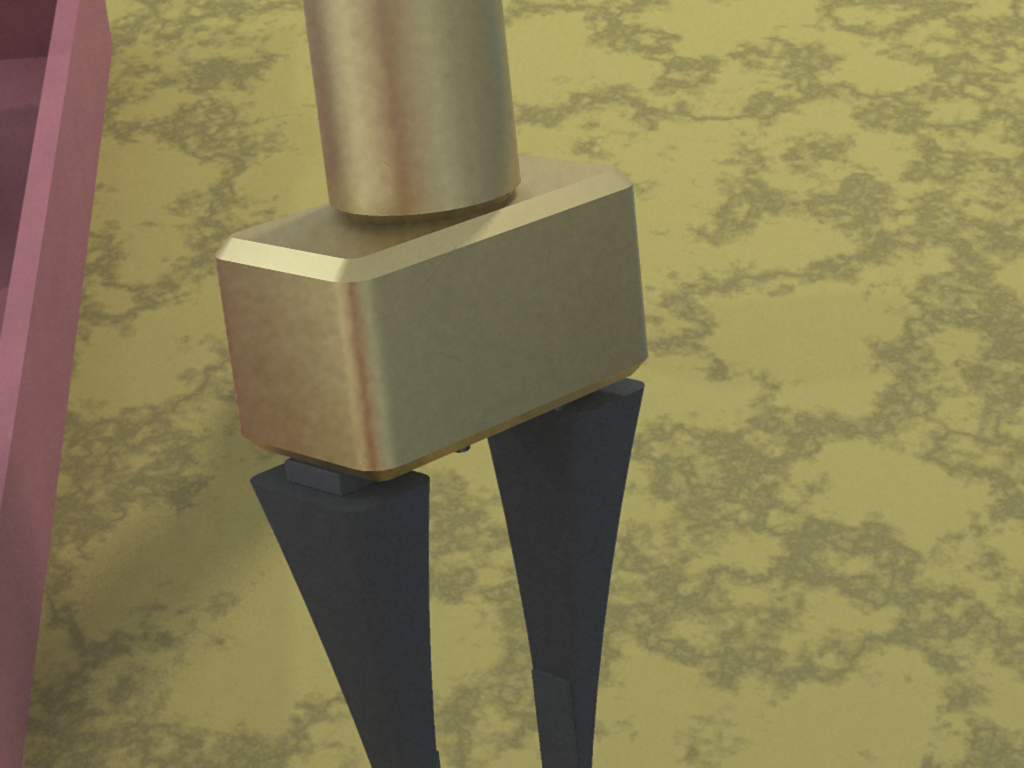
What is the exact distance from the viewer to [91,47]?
45.75 inches

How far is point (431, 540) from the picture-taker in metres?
0.929

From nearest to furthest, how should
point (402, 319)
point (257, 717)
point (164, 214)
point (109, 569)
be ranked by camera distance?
1. point (402, 319)
2. point (257, 717)
3. point (109, 569)
4. point (164, 214)

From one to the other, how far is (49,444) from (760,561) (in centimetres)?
28.5

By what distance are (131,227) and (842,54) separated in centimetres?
37.1

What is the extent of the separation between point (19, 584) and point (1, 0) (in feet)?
1.467

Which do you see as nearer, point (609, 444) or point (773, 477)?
point (609, 444)

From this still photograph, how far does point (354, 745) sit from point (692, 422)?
0.719ft

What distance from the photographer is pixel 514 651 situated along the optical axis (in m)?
0.878

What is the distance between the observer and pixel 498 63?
58.0cm

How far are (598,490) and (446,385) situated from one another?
7.9 cm

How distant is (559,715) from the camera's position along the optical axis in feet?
2.177

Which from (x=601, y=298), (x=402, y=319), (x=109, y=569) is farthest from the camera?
(x=109, y=569)

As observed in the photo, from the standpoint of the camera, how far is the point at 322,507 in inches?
22.84

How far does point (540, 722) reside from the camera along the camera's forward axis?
26.41 inches

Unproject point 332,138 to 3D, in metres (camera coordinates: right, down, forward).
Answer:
(-0.044, -0.060, 0.582)

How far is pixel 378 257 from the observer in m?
0.559

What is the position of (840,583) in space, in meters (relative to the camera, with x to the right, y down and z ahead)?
(0.124, 0.075, 0.901)

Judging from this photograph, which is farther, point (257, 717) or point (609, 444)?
point (257, 717)

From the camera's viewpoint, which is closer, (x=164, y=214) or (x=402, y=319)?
(x=402, y=319)

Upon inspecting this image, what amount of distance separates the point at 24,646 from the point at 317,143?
0.375 m

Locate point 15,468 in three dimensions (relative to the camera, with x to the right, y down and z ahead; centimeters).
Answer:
(-18.1, 3.1, 87.2)

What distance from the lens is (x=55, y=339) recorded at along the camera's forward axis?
3.235ft
